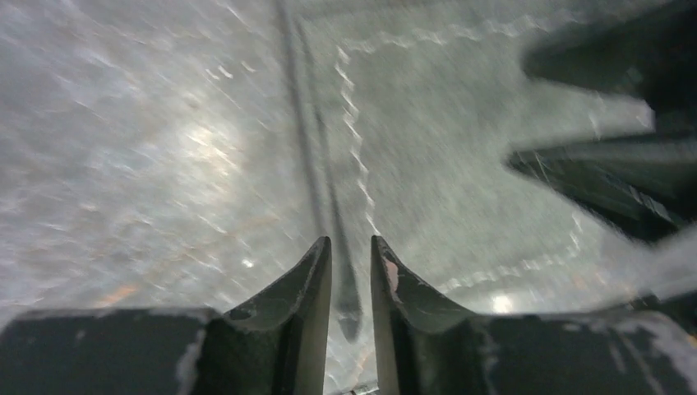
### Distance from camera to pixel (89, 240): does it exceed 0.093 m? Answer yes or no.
Yes.

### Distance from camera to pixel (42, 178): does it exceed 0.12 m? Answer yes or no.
Yes.

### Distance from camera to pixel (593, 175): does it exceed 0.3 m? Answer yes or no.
No.

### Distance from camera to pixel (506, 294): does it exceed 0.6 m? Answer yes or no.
No.

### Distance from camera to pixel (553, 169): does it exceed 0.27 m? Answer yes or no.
No.

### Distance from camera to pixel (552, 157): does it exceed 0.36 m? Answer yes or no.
No.

